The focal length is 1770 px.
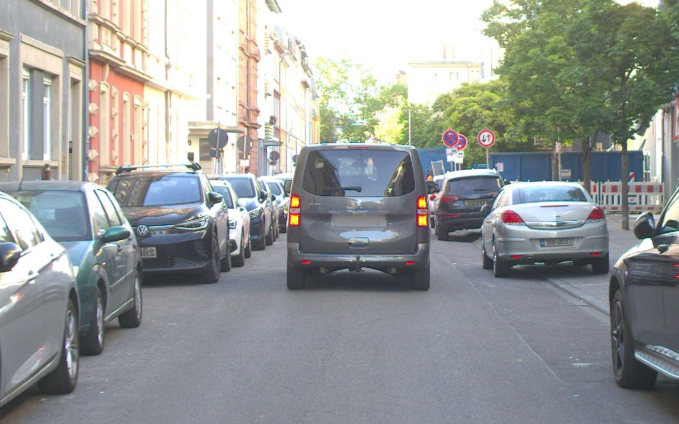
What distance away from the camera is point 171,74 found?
5419 centimetres

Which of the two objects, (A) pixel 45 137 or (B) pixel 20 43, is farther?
(A) pixel 45 137

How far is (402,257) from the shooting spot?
2183 cm

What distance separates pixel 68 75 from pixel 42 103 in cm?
259

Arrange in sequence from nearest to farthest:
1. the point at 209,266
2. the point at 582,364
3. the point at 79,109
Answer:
the point at 582,364, the point at 209,266, the point at 79,109

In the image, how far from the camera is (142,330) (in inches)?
681

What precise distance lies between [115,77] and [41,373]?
105 feet

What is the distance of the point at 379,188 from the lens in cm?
2188

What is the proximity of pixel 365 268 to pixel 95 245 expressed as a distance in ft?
23.3

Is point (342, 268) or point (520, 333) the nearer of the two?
point (520, 333)

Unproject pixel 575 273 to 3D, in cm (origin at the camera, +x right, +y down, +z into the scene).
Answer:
(363, 94, 2709)

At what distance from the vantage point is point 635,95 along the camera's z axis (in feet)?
138

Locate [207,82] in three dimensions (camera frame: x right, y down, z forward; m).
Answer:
(-4.74, -4.62, 63.75)

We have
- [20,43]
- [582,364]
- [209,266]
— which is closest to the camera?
[582,364]

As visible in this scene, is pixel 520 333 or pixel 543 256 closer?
pixel 520 333

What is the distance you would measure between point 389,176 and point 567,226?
4.41 meters

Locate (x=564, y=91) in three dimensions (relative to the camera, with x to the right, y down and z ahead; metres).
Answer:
(6.31, -3.37, 49.47)

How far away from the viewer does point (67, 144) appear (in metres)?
37.8

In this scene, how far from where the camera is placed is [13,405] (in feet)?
32.8

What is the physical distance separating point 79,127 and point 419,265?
1809 centimetres

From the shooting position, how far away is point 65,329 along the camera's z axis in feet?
38.0

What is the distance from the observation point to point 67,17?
36791 millimetres

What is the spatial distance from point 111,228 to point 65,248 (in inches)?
129
